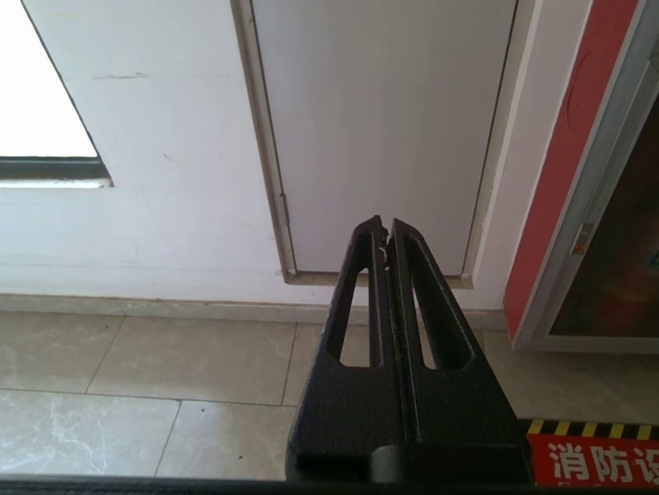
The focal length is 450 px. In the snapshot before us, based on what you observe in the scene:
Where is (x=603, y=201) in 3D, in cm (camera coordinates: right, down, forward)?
(52.6, -8.8, 83.0)

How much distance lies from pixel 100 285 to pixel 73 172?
1.377ft

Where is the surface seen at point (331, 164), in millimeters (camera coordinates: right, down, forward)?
(9, -205, 1098)

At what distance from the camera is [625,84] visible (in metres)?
0.683

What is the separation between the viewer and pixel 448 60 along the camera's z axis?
0.897 metres

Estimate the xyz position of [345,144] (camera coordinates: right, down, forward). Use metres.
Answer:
(0.041, -0.245, 1.054)

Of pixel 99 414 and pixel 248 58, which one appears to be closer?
pixel 248 58

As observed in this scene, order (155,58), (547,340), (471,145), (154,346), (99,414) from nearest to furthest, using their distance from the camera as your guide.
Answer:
(155,58)
(471,145)
(547,340)
(99,414)
(154,346)

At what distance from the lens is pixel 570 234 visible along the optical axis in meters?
0.892

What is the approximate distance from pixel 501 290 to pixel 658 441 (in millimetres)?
548

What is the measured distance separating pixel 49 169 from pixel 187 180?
41.4 cm

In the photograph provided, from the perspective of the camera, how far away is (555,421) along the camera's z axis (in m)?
1.185

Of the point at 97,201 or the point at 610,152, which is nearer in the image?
the point at 610,152

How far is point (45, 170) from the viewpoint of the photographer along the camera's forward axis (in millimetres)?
1232

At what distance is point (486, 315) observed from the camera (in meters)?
1.373

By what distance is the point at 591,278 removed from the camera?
3.226 ft

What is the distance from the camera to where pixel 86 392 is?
1.361 metres

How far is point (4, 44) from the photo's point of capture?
3.374ft

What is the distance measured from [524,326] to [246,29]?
3.087 feet

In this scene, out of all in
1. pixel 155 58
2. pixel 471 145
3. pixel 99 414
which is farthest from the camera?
pixel 99 414

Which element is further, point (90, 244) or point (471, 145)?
point (90, 244)

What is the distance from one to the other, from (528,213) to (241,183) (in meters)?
0.716

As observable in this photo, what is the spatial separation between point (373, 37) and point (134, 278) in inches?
40.59
